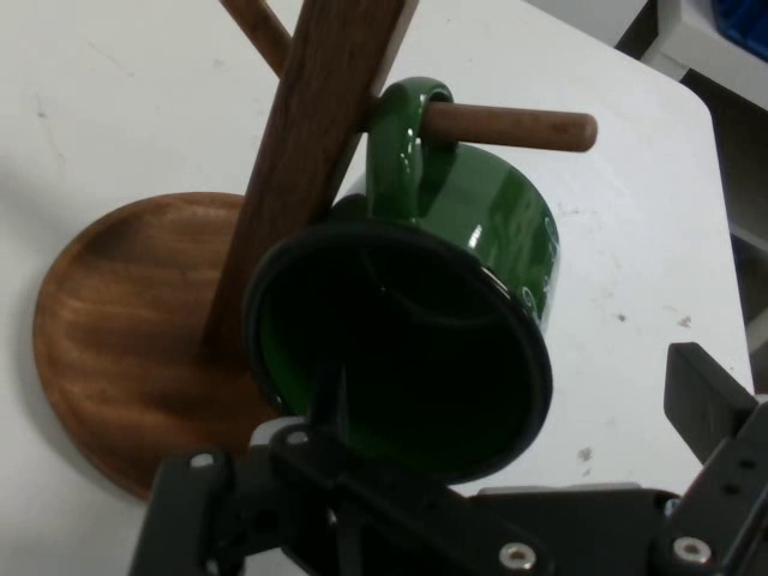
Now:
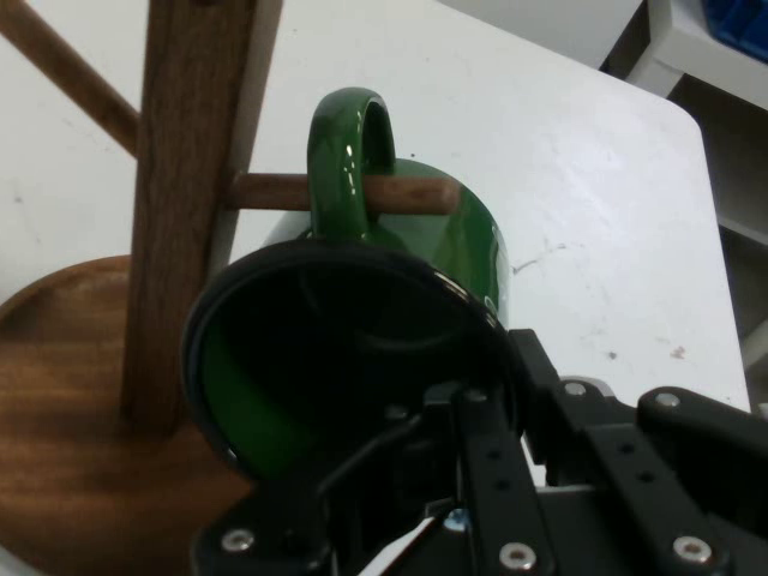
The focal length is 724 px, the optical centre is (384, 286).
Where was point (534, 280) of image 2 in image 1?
hidden
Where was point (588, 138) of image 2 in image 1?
[604, 111]
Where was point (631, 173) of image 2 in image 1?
[644, 148]
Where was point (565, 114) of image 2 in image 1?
[582, 86]
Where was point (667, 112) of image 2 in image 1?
[680, 94]
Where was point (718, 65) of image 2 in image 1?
[723, 62]
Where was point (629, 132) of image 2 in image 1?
[643, 110]
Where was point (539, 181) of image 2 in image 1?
hidden
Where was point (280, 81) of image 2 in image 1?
hidden
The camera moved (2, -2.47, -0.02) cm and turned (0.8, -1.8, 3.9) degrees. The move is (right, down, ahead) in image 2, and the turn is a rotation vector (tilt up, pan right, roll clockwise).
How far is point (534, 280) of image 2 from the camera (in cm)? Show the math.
Same point in image 1: hidden, so can't triangulate
Depth: about 42.7 cm
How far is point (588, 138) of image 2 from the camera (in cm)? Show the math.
Same point in image 1: (604, 111)
Lens distortion: small
Without the rotation = (604, 111) rotated by (-0.8, 1.8, -3.9) degrees = (616, 105)
Disparity in y = 105 - 138 = -33 px
Pixels from centre = 105 - 286 = -181 px
Depth = (focal length * move down - pixels from centre * move ahead) / disparity = (724 * (-2.47) - (-181) * (-0.02)) / (-33) = (-1788.28 - 3.62) / (-33) = -1791.9 / (-33) = 54.3 cm
